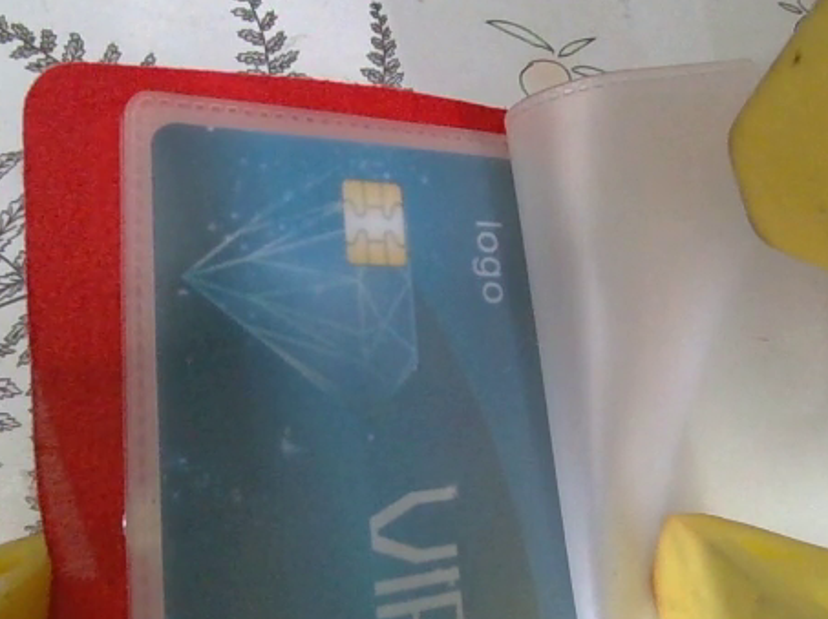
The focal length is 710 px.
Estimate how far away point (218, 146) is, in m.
0.088
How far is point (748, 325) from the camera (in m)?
0.101
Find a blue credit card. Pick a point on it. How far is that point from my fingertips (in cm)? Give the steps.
Where the fingertips would meet: pixel (379, 557), depth ≈ 9.4 cm
Blue credit card: pixel (366, 559), depth ≈ 8.4 cm
Ahead = object depth - fingertip depth = 8.4 - 9.4 = -1.0 cm
Right of the fingertips ≈ -0.2 cm
Down from the fingertips ≈ -0.3 cm
Total distance = √(ahead² + right² + down²) = √((-1.0)² + (-0.2)² + (-0.3)²) = 1.1 cm
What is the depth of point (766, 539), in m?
0.082
